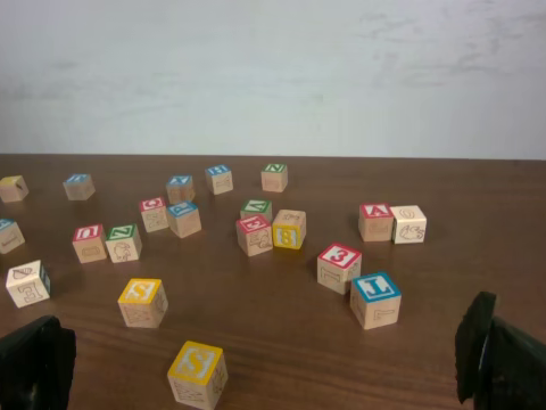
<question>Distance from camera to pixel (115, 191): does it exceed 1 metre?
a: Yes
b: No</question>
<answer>b: No</answer>
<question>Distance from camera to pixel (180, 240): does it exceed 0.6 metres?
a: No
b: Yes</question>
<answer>a: No</answer>
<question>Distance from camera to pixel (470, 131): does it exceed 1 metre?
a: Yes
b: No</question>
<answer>b: No</answer>
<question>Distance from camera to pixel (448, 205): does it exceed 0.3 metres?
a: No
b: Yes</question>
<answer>b: Yes</answer>
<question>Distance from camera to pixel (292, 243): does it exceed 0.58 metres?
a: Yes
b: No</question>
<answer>b: No</answer>
